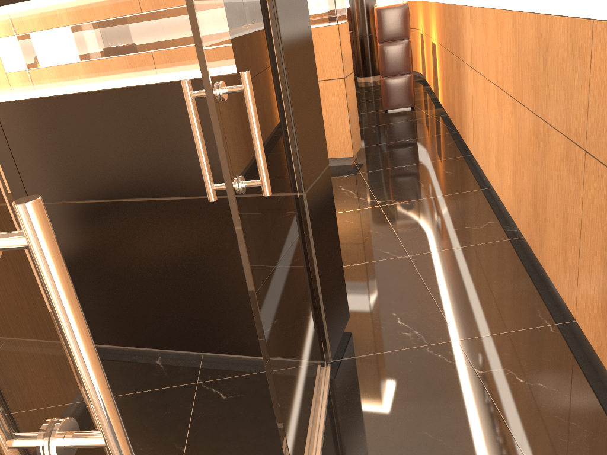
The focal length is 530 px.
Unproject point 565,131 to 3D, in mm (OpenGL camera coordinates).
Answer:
(1198, 437, -2401)

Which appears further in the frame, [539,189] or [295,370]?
[539,189]

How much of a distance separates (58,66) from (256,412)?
70.3 inches

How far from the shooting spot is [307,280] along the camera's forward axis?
225cm

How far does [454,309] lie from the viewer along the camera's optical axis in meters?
2.91

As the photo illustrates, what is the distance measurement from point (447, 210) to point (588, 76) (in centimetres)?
217

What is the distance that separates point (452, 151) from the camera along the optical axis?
565 centimetres

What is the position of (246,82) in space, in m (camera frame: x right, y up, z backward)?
(-0.14, 0.35, -1.26)

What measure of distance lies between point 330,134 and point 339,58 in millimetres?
791

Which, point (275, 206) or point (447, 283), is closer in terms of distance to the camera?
point (275, 206)

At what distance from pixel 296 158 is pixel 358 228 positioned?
204 cm

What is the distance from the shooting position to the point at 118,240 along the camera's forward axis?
8.68 feet

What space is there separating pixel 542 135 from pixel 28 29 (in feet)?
8.30

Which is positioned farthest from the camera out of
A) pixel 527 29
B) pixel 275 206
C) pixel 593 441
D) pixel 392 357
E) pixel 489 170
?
pixel 489 170

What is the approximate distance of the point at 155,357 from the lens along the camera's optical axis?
292 cm

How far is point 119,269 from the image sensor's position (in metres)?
2.73

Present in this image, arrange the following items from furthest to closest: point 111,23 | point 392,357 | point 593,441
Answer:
point 392,357 > point 111,23 > point 593,441

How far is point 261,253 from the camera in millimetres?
1530

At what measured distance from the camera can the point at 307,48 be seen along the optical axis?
2279mm

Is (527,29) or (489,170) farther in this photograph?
(489,170)

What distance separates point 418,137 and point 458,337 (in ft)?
13.5

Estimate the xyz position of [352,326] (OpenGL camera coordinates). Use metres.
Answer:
(0.27, -0.55, -2.91)

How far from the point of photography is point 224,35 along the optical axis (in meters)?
1.36
